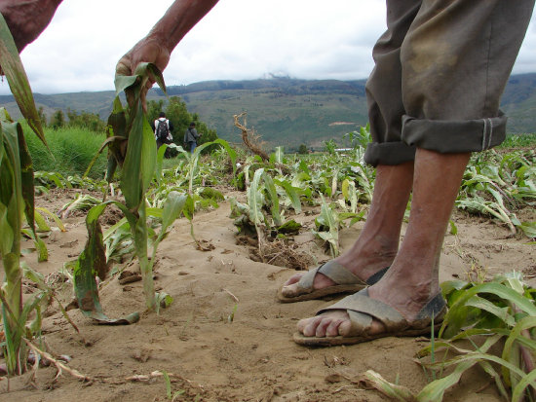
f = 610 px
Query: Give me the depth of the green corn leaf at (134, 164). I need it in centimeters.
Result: 100.8cm
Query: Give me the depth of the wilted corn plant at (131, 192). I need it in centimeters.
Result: 102.0cm
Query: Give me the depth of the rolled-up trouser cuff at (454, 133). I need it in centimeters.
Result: 96.5cm
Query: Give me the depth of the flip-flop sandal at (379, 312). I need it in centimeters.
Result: 100.8cm
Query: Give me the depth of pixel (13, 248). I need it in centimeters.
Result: 90.2cm
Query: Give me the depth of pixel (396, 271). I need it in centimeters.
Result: 103.9cm
